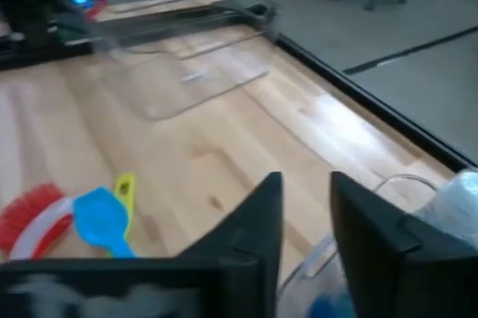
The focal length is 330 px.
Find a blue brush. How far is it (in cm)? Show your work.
Location: (99, 211)
Edge pixels: (96, 189), (105, 247)
Size in pixels = sqrt((105 - 96)**2 + (247 - 189)**2) = 59 px
True size ~ 5.0 cm
Depth = focal length * true size / size in pixels = 330 * 5.0 / 59 = 28.0 cm
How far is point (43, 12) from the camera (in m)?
0.46
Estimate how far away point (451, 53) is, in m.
2.65
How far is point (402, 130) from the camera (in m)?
0.46
